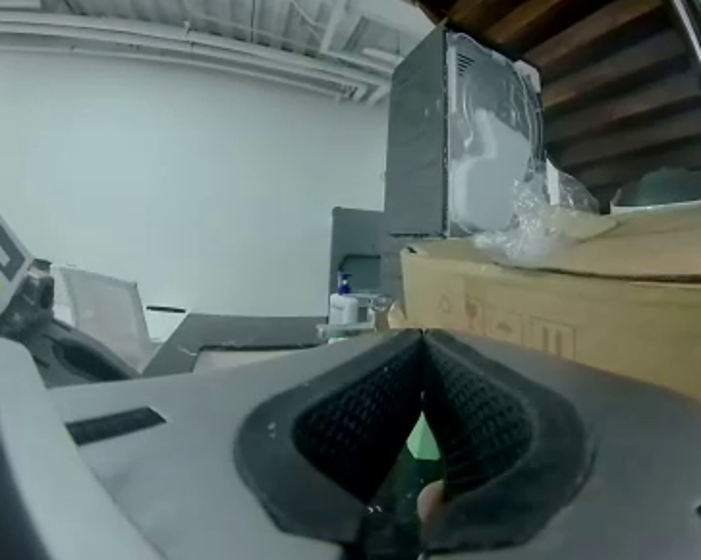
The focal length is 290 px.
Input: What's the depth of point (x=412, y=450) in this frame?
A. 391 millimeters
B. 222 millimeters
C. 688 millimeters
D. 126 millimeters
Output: A
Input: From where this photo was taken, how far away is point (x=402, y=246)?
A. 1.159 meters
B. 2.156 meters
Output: A
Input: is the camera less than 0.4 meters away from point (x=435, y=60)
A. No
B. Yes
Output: A
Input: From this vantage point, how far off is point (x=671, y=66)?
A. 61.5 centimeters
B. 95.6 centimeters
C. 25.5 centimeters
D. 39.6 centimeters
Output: A
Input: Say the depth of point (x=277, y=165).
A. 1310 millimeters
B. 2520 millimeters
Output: B
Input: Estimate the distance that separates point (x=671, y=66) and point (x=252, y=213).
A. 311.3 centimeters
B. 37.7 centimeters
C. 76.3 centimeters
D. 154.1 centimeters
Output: A
